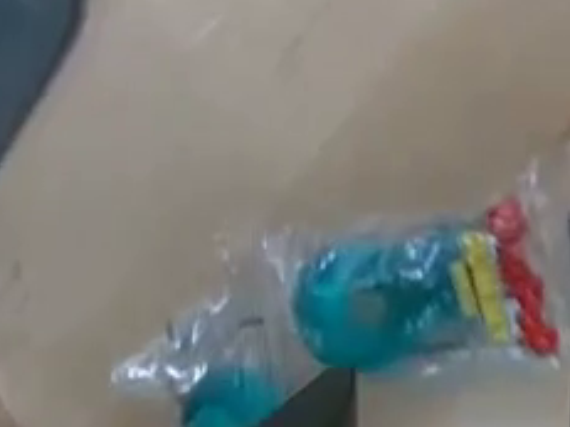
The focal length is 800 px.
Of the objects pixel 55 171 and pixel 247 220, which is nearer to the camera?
pixel 247 220

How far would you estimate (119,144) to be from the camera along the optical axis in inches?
7.28

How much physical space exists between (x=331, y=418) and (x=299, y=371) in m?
0.078

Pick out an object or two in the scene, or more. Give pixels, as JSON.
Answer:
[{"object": "clear wrapper", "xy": [425, 297]}]

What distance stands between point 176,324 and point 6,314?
57 millimetres

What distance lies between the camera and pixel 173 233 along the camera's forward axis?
0.180m

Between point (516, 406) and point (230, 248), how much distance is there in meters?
0.068

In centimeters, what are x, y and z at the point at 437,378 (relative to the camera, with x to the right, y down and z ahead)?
(2.9, 3.2, 14.9)

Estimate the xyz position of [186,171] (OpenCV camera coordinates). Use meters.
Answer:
(-0.020, -0.009, 0.176)

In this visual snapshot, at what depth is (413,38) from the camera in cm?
14.3

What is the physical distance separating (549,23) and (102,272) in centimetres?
11.6

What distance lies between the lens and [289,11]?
156 millimetres

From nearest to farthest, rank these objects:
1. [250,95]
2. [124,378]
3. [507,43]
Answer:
[507,43] → [250,95] → [124,378]

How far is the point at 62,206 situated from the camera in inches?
7.78

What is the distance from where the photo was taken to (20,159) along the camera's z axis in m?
0.203

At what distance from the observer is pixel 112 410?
0.654 ft

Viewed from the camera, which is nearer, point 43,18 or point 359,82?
point 359,82

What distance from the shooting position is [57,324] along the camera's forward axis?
0.205m
